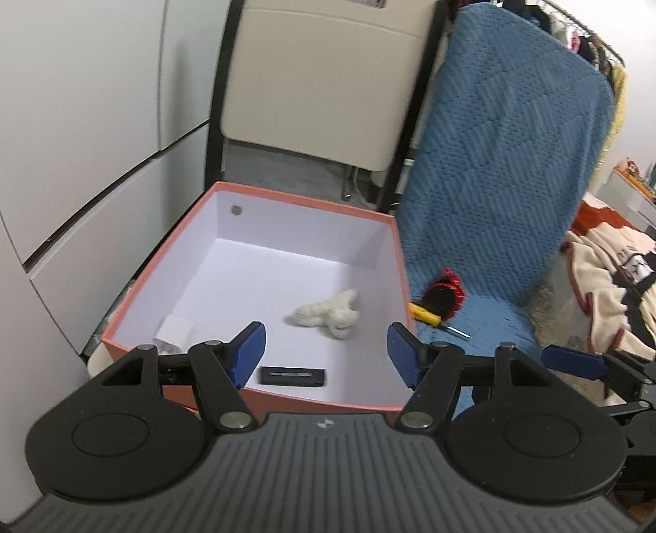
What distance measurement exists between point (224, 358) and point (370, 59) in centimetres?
45.7

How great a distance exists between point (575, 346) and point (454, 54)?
52.9 cm

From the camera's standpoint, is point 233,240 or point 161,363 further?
point 233,240

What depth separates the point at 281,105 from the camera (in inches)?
17.74

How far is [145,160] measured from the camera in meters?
0.50

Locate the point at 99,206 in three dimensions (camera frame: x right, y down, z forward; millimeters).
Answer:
(-371, -86, 393)

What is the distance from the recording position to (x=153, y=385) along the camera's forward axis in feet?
0.22

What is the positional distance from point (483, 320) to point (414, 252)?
0.19m

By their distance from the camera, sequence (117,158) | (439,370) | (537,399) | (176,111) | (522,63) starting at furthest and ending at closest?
(176,111) > (117,158) > (522,63) > (439,370) > (537,399)

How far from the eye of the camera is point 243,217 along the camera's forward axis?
1.708ft

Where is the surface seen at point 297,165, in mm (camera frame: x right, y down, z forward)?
(-184, -563, 1790)

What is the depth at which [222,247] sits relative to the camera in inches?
21.02

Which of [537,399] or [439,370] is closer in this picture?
[537,399]

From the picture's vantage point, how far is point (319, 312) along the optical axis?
426 millimetres

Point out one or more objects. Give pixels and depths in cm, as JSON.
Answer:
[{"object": "white plush toy", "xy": [328, 313], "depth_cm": 43.0}, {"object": "pink box", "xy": [172, 254], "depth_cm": 37.1}, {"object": "blue cover", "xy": [504, 164], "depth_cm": 43.7}, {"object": "yellow screwdriver", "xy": [428, 313], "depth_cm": 48.8}, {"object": "small black bar", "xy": [293, 376], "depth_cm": 36.6}, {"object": "white charger", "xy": [174, 330], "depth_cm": 35.6}]

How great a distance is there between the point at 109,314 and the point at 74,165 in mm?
308

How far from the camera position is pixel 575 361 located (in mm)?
164

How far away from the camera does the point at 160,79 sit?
425mm
